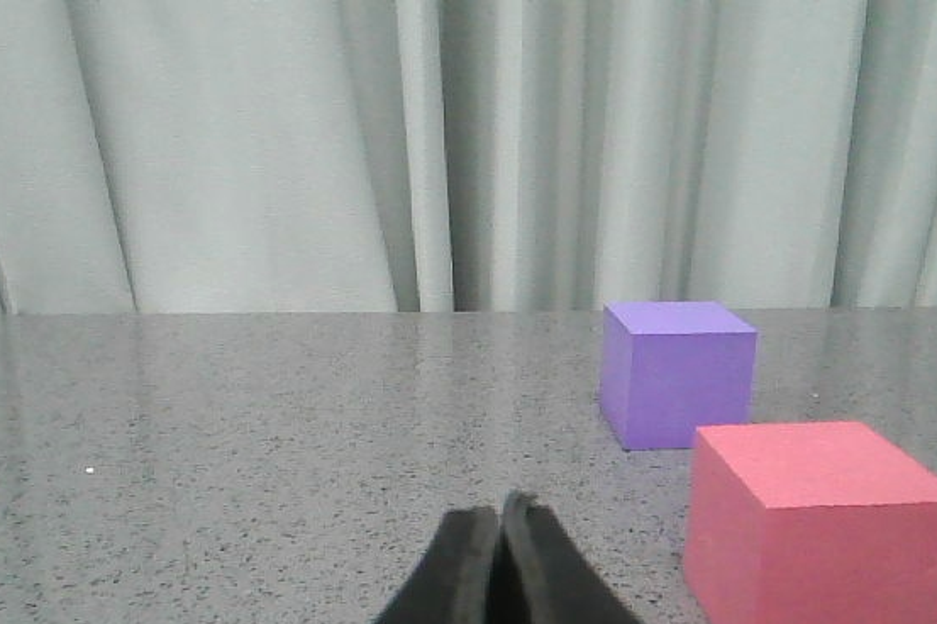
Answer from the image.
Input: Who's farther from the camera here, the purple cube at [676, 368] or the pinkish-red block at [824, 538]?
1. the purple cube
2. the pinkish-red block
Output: 1
